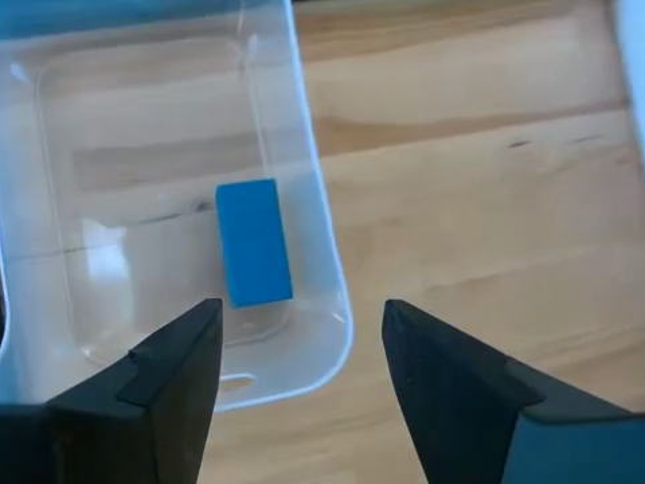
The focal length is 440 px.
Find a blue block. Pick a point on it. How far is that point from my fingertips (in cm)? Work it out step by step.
Where the fingertips would meet: at (310, 322), depth ~ 11.0 cm
Blue block: at (251, 242), depth ~ 21.7 cm
Ahead = object depth - fingertip depth = 21.7 - 11.0 = 10.7 cm
Right of the fingertips ~ -1.9 cm
Down from the fingertips ~ -2.1 cm
Distance = sqrt(ahead**2 + right**2 + down**2) = sqrt(10.7**2 + (-1.9)**2 + (-2.1)**2) = 11.1 cm
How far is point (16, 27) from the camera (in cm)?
22.6
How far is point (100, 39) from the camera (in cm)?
24.2
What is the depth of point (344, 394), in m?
0.25
